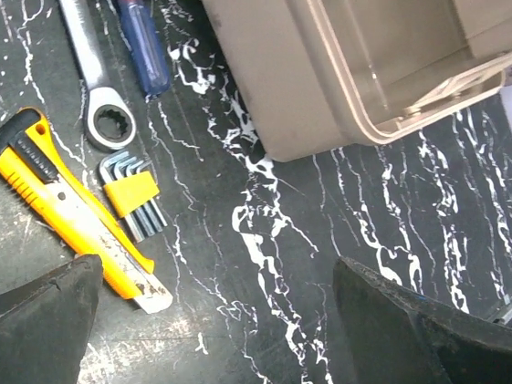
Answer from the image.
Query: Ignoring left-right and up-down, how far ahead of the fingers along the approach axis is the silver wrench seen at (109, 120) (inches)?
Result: 5.4 in
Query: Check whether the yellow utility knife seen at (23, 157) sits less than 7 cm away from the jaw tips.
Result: no
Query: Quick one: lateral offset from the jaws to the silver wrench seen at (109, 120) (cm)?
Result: 7.3 cm left
